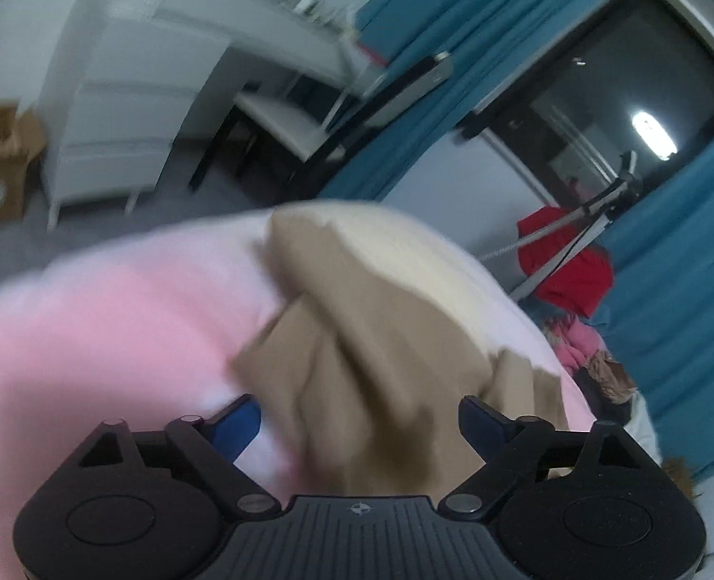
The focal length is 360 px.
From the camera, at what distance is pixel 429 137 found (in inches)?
54.92

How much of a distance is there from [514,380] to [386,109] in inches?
38.55

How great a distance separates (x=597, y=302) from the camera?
3.266 feet

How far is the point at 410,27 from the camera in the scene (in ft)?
4.210

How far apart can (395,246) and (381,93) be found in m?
0.792

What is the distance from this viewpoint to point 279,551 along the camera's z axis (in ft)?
0.148

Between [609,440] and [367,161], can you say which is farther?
[367,161]

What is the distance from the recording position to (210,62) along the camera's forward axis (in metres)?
0.711

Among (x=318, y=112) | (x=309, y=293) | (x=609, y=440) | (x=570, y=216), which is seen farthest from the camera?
(x=318, y=112)

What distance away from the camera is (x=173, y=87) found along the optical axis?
27.37 inches

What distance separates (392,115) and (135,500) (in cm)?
130.3

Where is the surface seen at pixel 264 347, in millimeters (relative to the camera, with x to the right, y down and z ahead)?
(-43, 26, 159)

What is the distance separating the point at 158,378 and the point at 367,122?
105.1 cm

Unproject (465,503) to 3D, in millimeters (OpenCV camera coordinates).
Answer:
(21, 41, 57)

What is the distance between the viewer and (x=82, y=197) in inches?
28.41

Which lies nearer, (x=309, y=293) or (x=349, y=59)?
(x=309, y=293)

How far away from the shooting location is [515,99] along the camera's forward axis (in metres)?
1.379

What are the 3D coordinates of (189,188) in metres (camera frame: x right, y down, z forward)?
(-0.633, -0.395, 1.211)

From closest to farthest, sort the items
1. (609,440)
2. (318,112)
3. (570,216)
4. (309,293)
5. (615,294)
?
(609,440)
(309,293)
(570,216)
(615,294)
(318,112)

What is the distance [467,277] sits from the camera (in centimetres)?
40.0

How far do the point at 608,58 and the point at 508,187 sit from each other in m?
0.944

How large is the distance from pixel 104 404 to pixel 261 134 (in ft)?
3.713

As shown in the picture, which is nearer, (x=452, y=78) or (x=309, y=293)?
(x=309, y=293)
